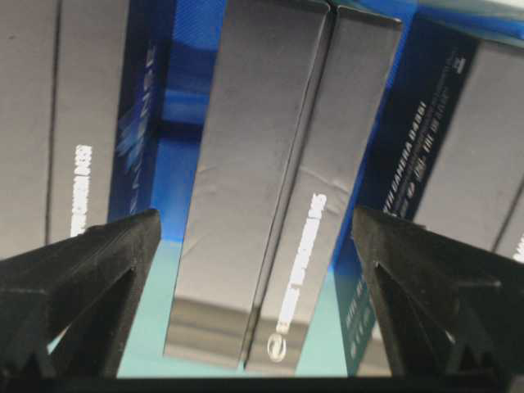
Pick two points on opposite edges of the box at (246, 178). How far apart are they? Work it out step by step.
Real size ~ 3.0 cm
Endpoints: (197, 169), (283, 185)
Size in pixels = sqrt((283 - 197)**2 + (185 - 169)**2) = 87 px
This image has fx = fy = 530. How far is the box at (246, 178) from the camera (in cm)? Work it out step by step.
Distance = focal length * real size / size in pixels = 530 * 3.0 / 87 = 18.3 cm
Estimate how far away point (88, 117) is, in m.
0.18
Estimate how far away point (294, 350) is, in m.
0.21
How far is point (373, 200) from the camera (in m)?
0.25
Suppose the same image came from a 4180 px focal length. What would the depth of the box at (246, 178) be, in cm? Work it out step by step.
Distance = focal length * real size / size in pixels = 4180 * 3.0 / 87 = 144.1 cm
